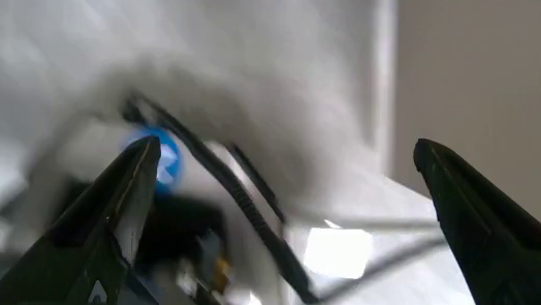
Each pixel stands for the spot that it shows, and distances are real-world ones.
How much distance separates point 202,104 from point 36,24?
43.0 centimetres

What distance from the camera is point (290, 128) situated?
745mm

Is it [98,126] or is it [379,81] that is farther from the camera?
[379,81]

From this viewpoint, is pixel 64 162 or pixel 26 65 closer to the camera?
pixel 64 162

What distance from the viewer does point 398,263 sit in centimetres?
77.5

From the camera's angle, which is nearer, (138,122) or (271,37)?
(138,122)

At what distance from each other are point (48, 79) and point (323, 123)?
641 millimetres

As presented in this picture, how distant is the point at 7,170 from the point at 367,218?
85.5cm

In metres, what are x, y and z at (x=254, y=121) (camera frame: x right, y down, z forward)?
(-0.036, -0.068, 0.746)

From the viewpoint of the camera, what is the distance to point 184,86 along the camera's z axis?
2.454 feet

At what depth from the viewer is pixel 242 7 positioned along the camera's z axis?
2.392 feet

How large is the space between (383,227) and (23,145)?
864 mm

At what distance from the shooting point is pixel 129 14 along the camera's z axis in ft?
2.44

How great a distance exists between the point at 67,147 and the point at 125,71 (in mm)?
288

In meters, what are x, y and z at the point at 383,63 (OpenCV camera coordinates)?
(0.241, -0.190, 0.724)

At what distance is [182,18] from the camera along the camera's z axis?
2.423 feet

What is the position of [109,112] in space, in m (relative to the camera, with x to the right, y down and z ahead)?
(-0.361, -0.091, 0.752)

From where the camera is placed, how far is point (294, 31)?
0.73 m

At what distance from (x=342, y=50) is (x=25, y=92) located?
0.73 meters

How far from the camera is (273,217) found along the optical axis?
53.2 centimetres

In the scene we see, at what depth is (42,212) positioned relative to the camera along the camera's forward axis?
0.54 m
